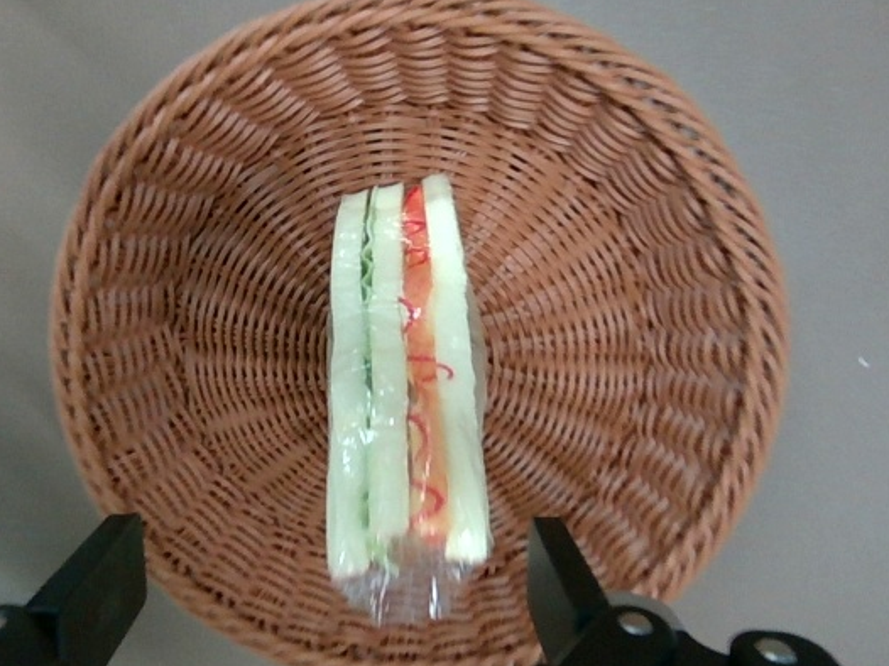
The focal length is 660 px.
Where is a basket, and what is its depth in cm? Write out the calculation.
Position in the image: (97, 300)
Edge pixels: (94, 495), (738, 172)
Span in the image = sqrt((738 - 94)**2 + (495 - 172)**2) = 720 px
True span ~ 28.9 cm
Depth = focal length * true span / span in the image = 660 * 28.9 / 720 = 26.5 cm
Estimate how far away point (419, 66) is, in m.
0.254
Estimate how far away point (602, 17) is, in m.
0.275
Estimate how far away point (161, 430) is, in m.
0.305
